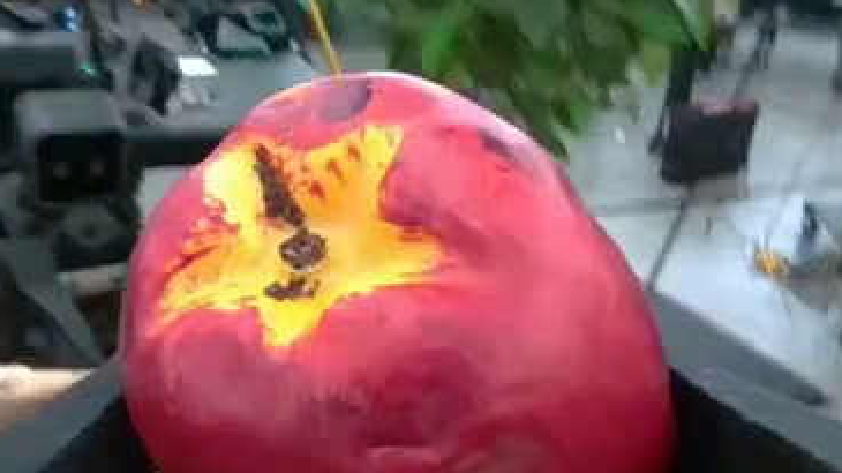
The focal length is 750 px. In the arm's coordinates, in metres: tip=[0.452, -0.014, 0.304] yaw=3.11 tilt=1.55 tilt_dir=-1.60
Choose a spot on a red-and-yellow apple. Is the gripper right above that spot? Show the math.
Red-and-yellow apple: pixel (395, 361)
Spot straight below the gripper: (418, 377)
Error right in the picture ≈ -0.006 m
Error up in the picture ≈ -0.029 m (measured parallel to the ground, though from here the point appears above the landing spot)
Picture right, in the arm's axes = (cos(yaw), sin(yaw)) = (cos(3.11), sin(3.11)) = (-1.000, 0.032)
Picture up, in the arm's axes = (-sin(yaw), cos(yaw)) = (-0.032, -1.000)
Move = error right × picture right + error up × picture up = -0.006 × (-1.000, 0.032) + (-0.029) × (-0.032, -1.000) = (0.007, 0.029) m
Target = tip + move = (0.452, -0.014) + (0.007, 0.029) = (0.459, 0.015) m
Distance to move = √(0.007² + 0.029²) = 0.030 m
Lined up (within 0.02 m)? 0.030 ≥ 0.02, so no
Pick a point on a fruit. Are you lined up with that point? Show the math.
Fruit: pixel (167, 453)
Spot straight below the gripper: (418, 377)
Error right in the picture ≈ -0.030 m
Error up in the picture ≈ -0.026 m
Picture right, in the arm's axes = (cos(yaw), sin(yaw)) = (cos(3.11), sin(3.11)) = (-1.000, 0.032)
Picture up, in the arm's axes = (-sin(yaw), cos(yaw)) = (-0.032, -1.000)
Move = error right × picture right + error up × picture up = -0.030 × (-1.000, 0.032) + (-0.026) × (-0.032, -1.000) = (0.031, 0.025) m
Target = tip + move = (0.452, -0.014) + (0.031, 0.025) = (0.483, 0.011) m
Distance to move = √(0.031² + 0.025²) = 0.040 m
Lined up (within 0.02 m)? 0.040 ≥ 0.02, so no
